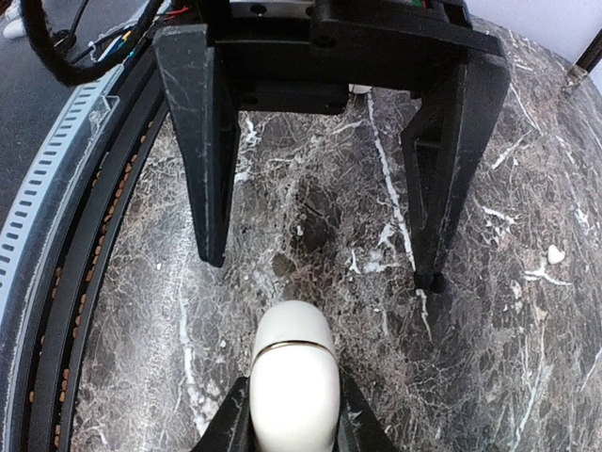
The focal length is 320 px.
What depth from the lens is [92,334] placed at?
19.1 centimetres

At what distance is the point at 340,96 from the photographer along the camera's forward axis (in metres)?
0.131

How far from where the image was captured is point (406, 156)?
0.455ft

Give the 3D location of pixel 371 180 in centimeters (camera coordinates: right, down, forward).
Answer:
(6.5, -3.8, 25.7)

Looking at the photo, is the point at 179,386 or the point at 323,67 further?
the point at 179,386

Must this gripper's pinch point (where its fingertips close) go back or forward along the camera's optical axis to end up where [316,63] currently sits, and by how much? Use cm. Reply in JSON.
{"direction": "forward", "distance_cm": 1.9}

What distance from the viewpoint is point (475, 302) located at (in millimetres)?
221

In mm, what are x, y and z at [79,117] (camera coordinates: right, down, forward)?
(-213, -110, 262)

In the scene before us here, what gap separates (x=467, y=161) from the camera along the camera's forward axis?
0.093 metres

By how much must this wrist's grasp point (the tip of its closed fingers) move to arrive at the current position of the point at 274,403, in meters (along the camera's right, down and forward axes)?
(-0.004, -0.013, -0.030)

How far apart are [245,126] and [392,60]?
18.7cm

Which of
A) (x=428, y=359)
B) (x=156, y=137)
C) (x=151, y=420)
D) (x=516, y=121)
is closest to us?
(x=151, y=420)

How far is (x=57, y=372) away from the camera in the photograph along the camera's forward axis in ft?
0.577

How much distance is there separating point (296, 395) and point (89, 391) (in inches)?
7.72

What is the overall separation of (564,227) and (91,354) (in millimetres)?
446

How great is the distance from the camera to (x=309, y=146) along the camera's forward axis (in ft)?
0.874

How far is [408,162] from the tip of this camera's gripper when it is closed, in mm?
104

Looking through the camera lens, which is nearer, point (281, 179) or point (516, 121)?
point (281, 179)

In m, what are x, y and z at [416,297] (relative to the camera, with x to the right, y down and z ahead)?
(0.091, 0.051, 0.220)

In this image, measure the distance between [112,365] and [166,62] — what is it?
195 millimetres

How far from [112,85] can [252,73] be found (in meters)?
0.250

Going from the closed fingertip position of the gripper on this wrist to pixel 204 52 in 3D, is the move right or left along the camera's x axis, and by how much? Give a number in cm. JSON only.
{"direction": "left", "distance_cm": 2.7}

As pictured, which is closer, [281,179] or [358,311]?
[358,311]

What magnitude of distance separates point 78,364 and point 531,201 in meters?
0.424

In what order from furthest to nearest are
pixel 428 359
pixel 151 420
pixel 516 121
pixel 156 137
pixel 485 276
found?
pixel 516 121 → pixel 156 137 → pixel 485 276 → pixel 428 359 → pixel 151 420

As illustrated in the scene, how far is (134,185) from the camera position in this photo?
9.47 inches

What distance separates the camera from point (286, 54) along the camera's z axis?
0.360 ft
